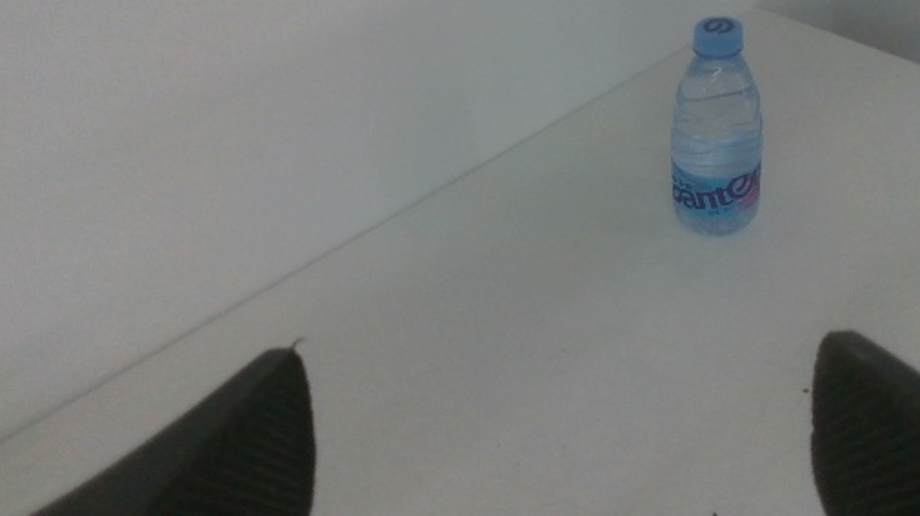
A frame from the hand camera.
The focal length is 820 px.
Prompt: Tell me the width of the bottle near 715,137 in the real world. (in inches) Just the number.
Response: 2.3

